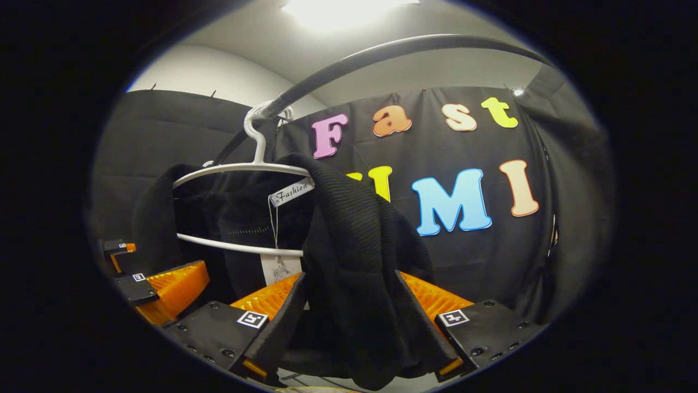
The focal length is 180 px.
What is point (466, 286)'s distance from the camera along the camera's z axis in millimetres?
552

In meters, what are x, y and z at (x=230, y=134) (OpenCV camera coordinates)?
(-0.783, -0.495, 0.864)

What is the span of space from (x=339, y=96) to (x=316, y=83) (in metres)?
2.81

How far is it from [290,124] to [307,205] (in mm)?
1302

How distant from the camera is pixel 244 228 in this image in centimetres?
17.0

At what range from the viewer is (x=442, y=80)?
170.1cm

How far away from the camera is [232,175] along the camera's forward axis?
0.591ft

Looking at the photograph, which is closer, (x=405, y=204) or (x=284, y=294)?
(x=284, y=294)

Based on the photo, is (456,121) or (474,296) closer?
(474,296)

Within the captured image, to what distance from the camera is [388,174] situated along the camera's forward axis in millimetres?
827

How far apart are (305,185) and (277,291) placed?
0.12 meters

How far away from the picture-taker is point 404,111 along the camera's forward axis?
85.9 centimetres

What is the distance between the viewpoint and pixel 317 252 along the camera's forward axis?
0.492 ft

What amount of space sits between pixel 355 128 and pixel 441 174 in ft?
1.94

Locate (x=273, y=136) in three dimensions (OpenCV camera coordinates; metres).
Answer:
(-0.604, -0.572, 1.198)

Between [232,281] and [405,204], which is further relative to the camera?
[405,204]

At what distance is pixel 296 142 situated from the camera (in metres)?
1.12

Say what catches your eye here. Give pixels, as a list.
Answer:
- hanger [239,166]
- rail [381,52]
- garment [354,229]
